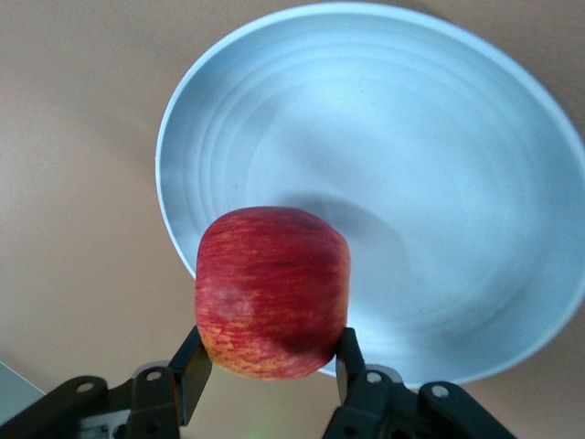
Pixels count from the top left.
Could you tell me whether the apple would fit into a gap 10 cm wide?
Yes
From where this photo was taken, how far away is the apple? Report lengths in cm. Roughly is fine. Digits only.
13
